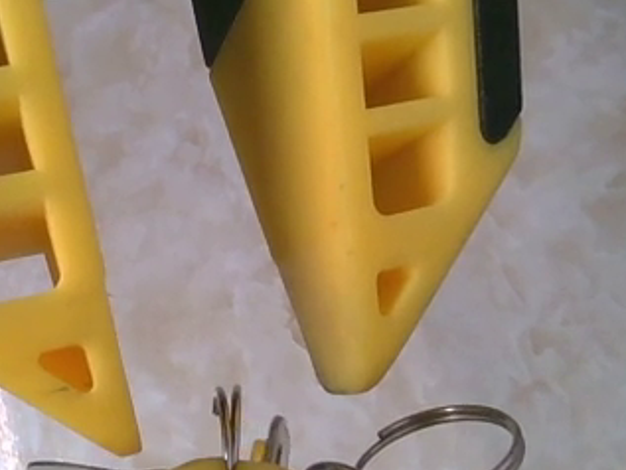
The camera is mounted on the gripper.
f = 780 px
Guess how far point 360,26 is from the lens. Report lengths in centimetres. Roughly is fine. 9 centimetres or so.
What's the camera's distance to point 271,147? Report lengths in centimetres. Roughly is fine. That's 11 centimetres.
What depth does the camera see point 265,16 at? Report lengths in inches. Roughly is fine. The camera is 4 inches from point 265,16.
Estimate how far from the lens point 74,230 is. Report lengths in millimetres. That's 80 millimetres.
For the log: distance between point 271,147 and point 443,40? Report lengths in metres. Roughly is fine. approx 0.03 metres
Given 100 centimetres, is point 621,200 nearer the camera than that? yes
